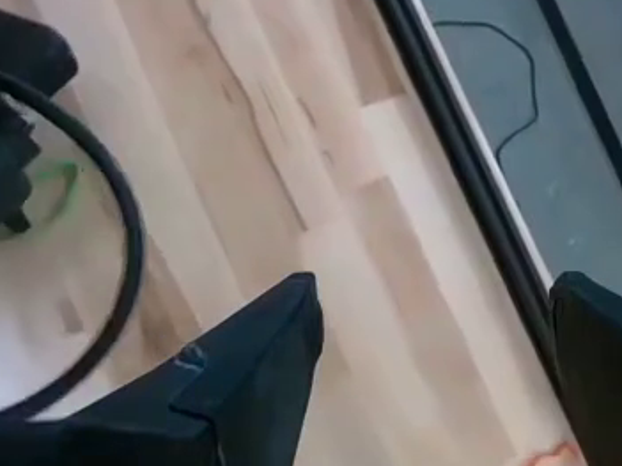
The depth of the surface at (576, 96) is 158.7cm.
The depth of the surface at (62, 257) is 35.4cm.
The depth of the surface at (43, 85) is 30.4cm.
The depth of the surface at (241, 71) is 40.5cm.
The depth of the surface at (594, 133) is 157.8cm.
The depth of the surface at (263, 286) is 38.1cm.
